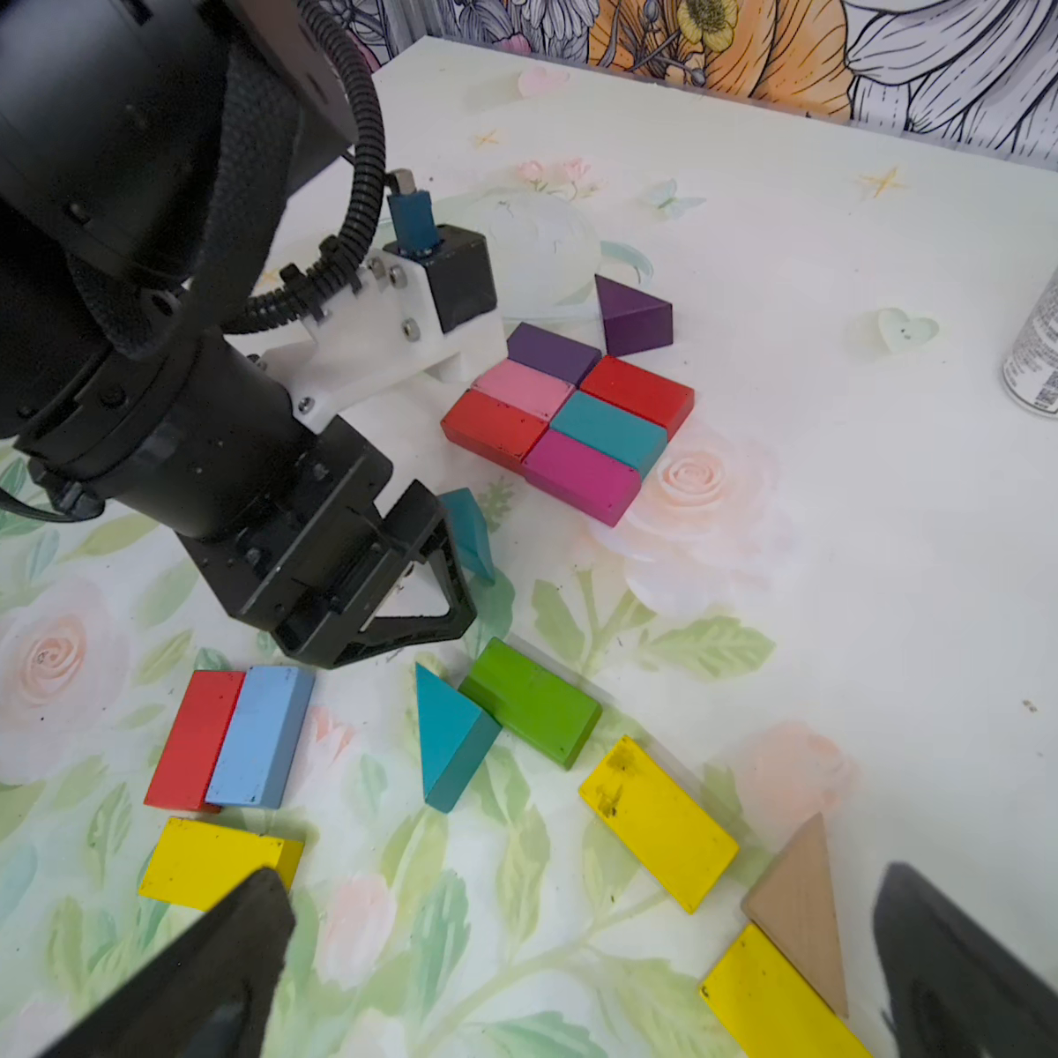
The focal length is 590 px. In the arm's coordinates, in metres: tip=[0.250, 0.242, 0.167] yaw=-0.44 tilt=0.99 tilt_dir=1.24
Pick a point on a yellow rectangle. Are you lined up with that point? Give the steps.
Yellow rectangle: at (632, 795)
Where the gripper would land if lowered vertically: (646, 907)
Offset right in the image: about -0.003 m
Offset up in the image: about 0.036 m
Image right, in the arm's axes = (cos(yaw), sin(yaw)) = (cos(-0.44), sin(-0.44)) = (0.905, -0.426)
Image up, in the arm's axes = (-sin(yaw), cos(yaw)) = (0.426, 0.905)
Move = offset right * image right + offset up * image up = -0.003 * (0.905, -0.426) + 0.036 * (0.426, 0.905) = (0.013, 0.034) m
Target = tip + move = (0.250, 0.242) + (0.013, 0.034) = (0.263, 0.276) m
Distance to move = sqrt(0.013^2 + 0.034^2) = 0.036 m
Lined up (within 0.02 m)? 0.036 >= 0.02, so no
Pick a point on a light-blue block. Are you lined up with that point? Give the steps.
Light-blue block: at (262, 736)
Where the gripper would land if lowered vertically: (646, 907)
Offset right in the image: about -0.169 m
Offset up in the image: about 0.062 m
Image right, in the arm's axes = (cos(yaw), sin(yaw)) = (cos(-0.44), sin(-0.44)) = (0.905, -0.426)
Image up, in the arm's axes = (-sin(yaw), cos(yaw)) = (0.426, 0.905)
Move = offset right * image right + offset up * image up = -0.169 * (0.905, -0.426) + 0.062 * (0.426, 0.905) = (-0.127, 0.128) m
Target = tip + move = (0.250, 0.242) + (-0.127, 0.128) = (0.123, 0.370) m
Distance to move = sqrt((-0.127)^2 + 0.128^2) = 0.180 m
Lined up (within 0.02 m)? 0.180 >= 0.02, so no
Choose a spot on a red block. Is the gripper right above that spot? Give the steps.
Red block: at (179, 784)
Where the gripper would land if lowered vertically: (646, 907)
Offset right in the image: about -0.205 m
Offset up in the image: about 0.043 m
Image right, in the arm's axes = (cos(yaw), sin(yaw)) = (cos(-0.44), sin(-0.44)) = (0.905, -0.426)
Image up, in the arm's axes = (-sin(yaw), cos(yaw)) = (0.426, 0.905)
Move = offset right * image right + offset up * image up = -0.205 * (0.905, -0.426) + 0.043 * (0.426, 0.905) = (-0.167, 0.126) m
Target = tip + move = (0.250, 0.242) + (-0.167, 0.126) = (0.083, 0.368) m
Distance to move = sqrt((-0.167)^2 + 0.126^2) = 0.209 m
Lined up (within 0.02 m)? 0.209 >= 0.02, so no
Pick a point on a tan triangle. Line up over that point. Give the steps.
Tan triangle: at (791, 901)
Where the gripper would land if lowered vertically: (646, 907)
Offset right in the image: about 0.051 m
Offset up in the image: about 0.002 m
Image right, in the arm's axes = (cos(yaw), sin(yaw)) = (cos(-0.44), sin(-0.44)) = (0.905, -0.426)
Image up, in the arm's axes = (-sin(yaw), cos(yaw)) = (0.426, 0.905)
Move = offset right * image right + offset up * image up = 0.051 * (0.905, -0.426) + 0.002 * (0.426, 0.905) = (0.047, -0.020) m
Target = tip + move = (0.250, 0.242) + (0.047, -0.020) = (0.297, 0.222) m
Distance to move = sqrt(0.047^2 + (-0.020)^2) = 0.051 m
Lined up before moving (within 0.02 m)? 0.051 >= 0.02, so no
